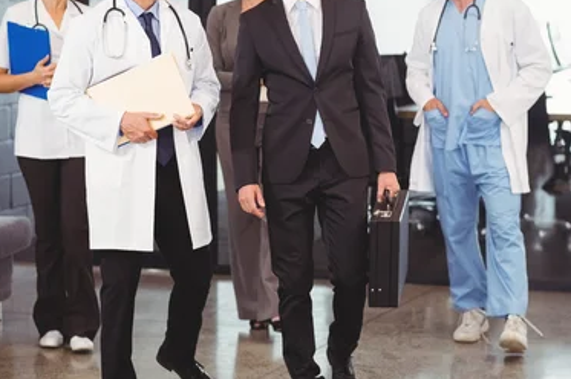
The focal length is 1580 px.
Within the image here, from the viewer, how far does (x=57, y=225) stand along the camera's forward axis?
6.03m

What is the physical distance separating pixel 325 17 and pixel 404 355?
5.27 ft

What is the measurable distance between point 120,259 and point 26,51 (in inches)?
56.6

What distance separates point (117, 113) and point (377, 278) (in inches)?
36.0

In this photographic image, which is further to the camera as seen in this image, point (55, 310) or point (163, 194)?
point (55, 310)

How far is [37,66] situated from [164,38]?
44.4 inches

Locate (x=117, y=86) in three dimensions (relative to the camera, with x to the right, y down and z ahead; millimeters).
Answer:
(-501, -308, 4713)

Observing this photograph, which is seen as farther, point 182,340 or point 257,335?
point 257,335

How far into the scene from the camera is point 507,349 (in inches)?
228

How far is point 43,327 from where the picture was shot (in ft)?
20.1

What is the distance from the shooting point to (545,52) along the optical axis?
19.4 ft

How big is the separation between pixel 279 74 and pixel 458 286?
167cm

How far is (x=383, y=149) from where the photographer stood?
4884 millimetres

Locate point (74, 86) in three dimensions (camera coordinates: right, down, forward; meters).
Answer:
(-0.63, -0.31, 4.75)

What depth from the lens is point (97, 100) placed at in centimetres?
472

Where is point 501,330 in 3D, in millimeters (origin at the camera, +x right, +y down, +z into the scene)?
(865, 568, 6340)

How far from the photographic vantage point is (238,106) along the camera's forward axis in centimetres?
486

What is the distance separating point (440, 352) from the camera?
5.96 m

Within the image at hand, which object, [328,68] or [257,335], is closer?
[328,68]

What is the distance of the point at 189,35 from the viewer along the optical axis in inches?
192

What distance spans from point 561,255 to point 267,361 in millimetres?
1976
